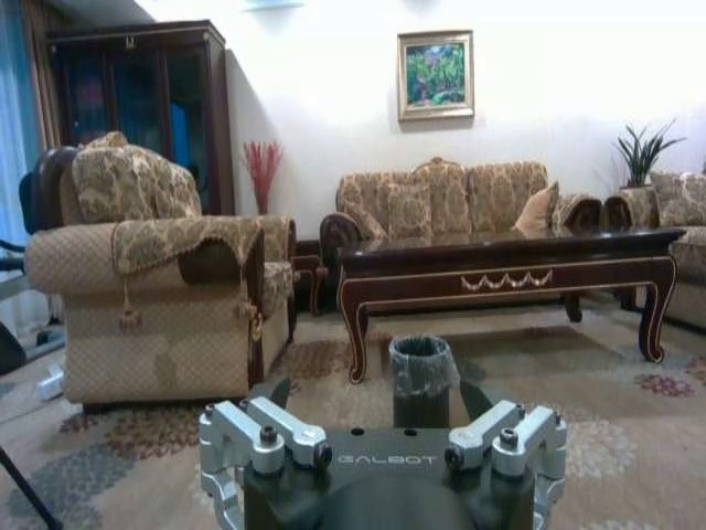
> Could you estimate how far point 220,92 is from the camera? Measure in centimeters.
approximately 354 cm
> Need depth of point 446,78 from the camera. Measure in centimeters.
approximately 365 cm
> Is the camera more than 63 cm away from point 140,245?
yep
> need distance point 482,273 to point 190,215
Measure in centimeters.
approximately 165 cm
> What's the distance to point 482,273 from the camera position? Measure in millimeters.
approximately 1767 mm
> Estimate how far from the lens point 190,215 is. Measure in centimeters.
approximately 209 cm
